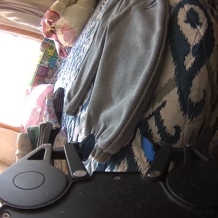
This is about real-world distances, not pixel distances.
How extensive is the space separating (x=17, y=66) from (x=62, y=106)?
5.377ft

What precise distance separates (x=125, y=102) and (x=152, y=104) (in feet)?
0.12

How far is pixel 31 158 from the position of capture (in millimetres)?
75

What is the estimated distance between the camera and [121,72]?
0.21 metres

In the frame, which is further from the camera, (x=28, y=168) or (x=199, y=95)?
(x=199, y=95)

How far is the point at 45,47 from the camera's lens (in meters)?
1.52

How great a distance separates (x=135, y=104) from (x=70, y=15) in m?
1.04

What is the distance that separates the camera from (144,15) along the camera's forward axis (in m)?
0.19

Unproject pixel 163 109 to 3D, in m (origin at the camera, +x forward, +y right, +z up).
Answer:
(0.146, 0.068, -0.001)

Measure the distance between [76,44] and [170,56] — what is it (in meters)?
0.92

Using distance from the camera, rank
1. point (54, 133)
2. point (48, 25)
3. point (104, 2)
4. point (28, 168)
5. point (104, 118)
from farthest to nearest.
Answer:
point (48, 25), point (104, 2), point (54, 133), point (104, 118), point (28, 168)

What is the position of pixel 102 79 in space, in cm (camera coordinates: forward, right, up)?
(24.2, -1.3, 5.8)

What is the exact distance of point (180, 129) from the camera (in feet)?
0.43

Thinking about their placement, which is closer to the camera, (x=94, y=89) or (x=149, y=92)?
(x=149, y=92)

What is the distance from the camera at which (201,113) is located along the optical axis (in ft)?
0.42

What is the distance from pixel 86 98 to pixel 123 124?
19.2cm

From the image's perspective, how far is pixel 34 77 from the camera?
1.58 metres

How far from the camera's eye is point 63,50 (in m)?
1.22

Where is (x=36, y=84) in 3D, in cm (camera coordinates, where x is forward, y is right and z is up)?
(161.6, -109.3, 36.6)

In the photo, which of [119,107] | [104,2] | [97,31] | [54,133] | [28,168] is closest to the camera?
[28,168]

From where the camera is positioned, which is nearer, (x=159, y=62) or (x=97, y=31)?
(x=159, y=62)

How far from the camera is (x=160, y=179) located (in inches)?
2.12

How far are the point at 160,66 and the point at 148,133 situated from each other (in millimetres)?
92
